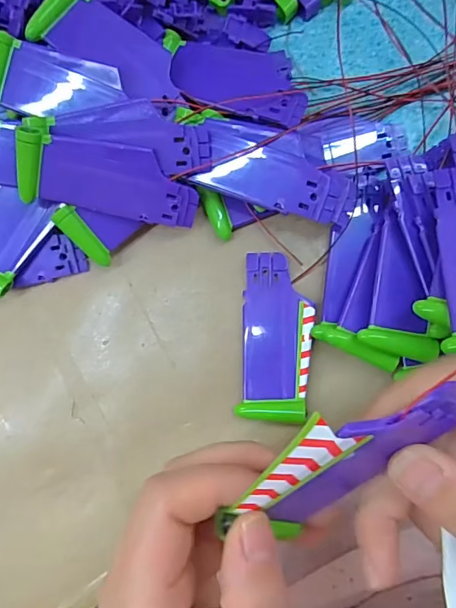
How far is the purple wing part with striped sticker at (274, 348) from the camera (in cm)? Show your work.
Edges: (282, 254), (270, 421)
Actual span ≈ 9.1 cm
Apparent span = √((282 - 270)² + (421 - 254)²) = 167 px
Focal length ≈ 460 px
Distance from the camera = focal length × actual span / apparent span = 460 × 9.1 / 167 = 25.1 cm
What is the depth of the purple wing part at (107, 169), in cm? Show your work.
Edges: (16, 163), (197, 194)
Actual span ≈ 9.4 cm
Apparent span = √((197 - 16)² + (194 - 163)²) = 184 px
Distance from the camera = focal length × actual span / apparent span = 460 × 9.4 / 184 = 23.5 cm
